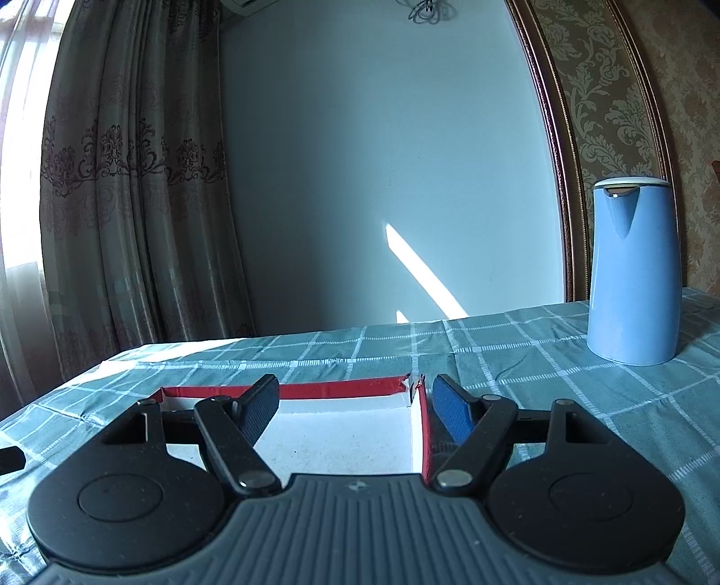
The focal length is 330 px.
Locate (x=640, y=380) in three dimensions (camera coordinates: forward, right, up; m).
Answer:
(0.275, 0.325, -0.093)

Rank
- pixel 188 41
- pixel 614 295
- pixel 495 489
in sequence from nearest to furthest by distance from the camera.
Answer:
pixel 495 489
pixel 614 295
pixel 188 41

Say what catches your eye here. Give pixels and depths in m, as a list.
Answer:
- blue kettle (633, 269): 0.303 m
- red box (341, 389): 0.351 m

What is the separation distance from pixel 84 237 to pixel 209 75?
3.115ft

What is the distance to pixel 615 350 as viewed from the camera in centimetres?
33.5

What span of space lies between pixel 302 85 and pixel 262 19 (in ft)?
1.698

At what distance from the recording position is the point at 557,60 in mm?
677

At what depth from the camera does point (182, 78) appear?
3.468 ft

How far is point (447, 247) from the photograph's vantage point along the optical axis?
3.463 feet

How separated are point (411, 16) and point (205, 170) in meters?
1.043

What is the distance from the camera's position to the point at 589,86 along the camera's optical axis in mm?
661

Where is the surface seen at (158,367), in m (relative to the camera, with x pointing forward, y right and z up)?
(0.547, -0.374, -0.129)

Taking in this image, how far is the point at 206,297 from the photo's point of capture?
1.250m

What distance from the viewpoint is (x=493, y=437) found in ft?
0.230

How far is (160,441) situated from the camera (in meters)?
0.066

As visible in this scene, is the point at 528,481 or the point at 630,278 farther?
the point at 630,278

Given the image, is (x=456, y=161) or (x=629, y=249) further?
(x=456, y=161)

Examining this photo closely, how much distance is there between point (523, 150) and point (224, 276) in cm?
122.9
